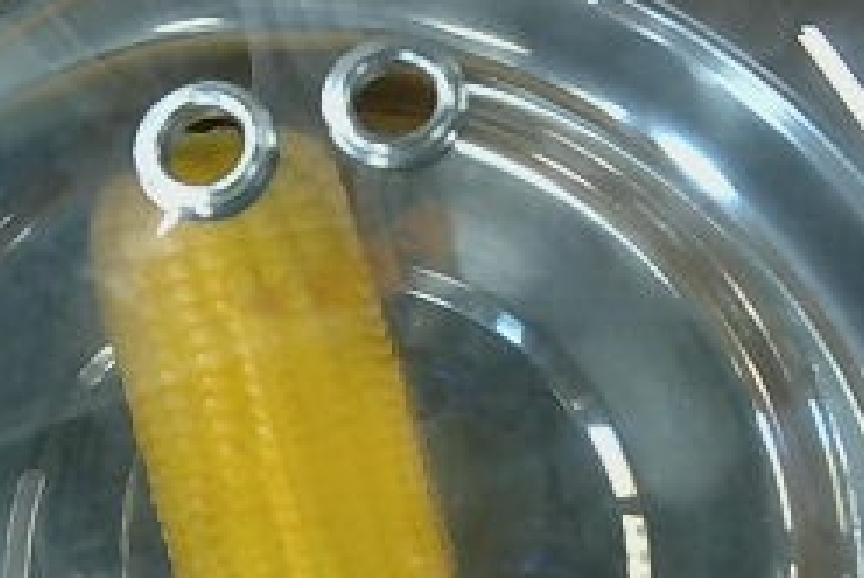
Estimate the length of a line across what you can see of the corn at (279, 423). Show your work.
Real size ~ 4.5 cm
Opposite edges: (145, 461), (405, 389)
Size in the image = sqrt((405 - 145)**2 + (461 - 389)**2) = 270 px
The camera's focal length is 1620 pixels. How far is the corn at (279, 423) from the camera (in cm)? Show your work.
Depth = focal length * real size / size in the image = 1620 * 4.5 / 270 = 27.0 cm
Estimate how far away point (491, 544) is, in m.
0.275
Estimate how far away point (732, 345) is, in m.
0.266
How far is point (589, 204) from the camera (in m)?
0.259
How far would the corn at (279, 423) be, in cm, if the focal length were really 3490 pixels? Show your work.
Depth = focal length * real size / size in the image = 3490 * 4.5 / 270 = 58.2 cm
